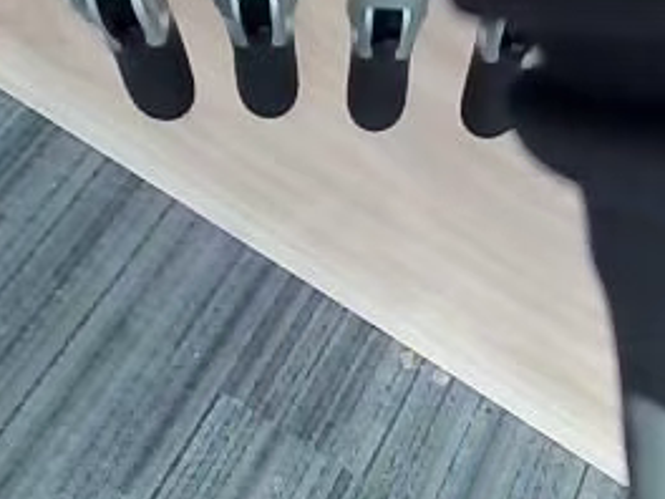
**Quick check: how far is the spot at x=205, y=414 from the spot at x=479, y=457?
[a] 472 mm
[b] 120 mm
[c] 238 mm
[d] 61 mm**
[c]

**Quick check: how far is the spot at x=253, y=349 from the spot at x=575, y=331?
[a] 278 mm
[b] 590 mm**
[a]

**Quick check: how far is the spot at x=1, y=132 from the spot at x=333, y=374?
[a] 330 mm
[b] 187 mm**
[a]

